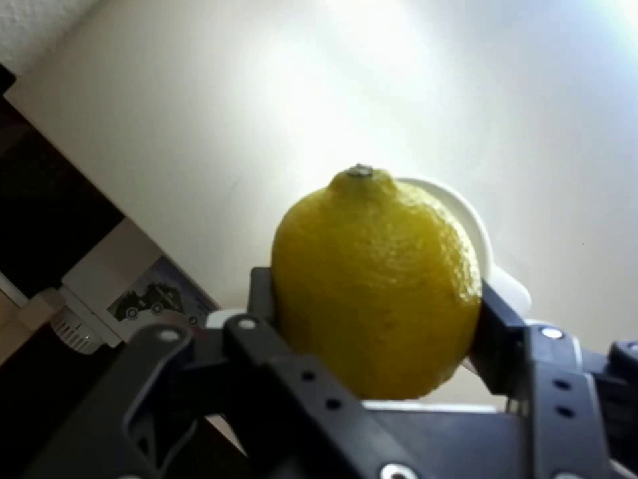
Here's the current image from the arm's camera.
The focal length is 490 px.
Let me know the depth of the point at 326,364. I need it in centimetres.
14 centimetres.
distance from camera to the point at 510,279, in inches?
13 inches.
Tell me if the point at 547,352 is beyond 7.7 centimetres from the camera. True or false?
True.
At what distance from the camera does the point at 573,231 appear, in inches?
14 inches.
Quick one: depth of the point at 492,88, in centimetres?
34 centimetres.
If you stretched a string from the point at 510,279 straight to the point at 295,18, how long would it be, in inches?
9 inches.
